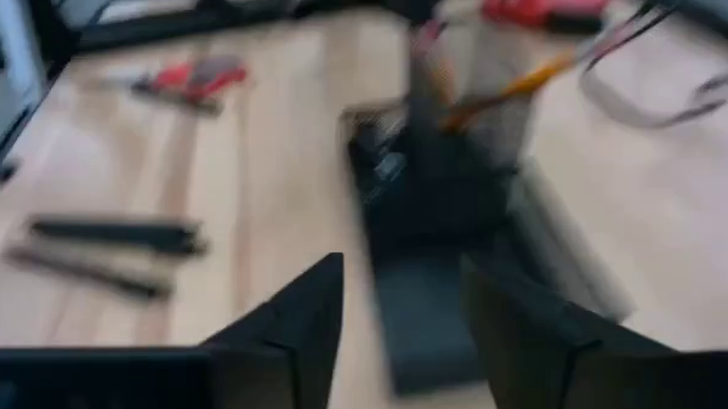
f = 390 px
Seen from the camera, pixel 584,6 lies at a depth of 41.7 centimetres.
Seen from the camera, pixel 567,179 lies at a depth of 28.5 centimetres.
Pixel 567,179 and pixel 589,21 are 22.6 centimetres apart.
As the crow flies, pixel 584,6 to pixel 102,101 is 52.3 centimetres.
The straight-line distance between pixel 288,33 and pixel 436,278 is 37.5 centimetres.
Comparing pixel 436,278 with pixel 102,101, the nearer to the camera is pixel 436,278.
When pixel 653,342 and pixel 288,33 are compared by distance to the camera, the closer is pixel 653,342.
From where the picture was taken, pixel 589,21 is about 40.3 centimetres away.
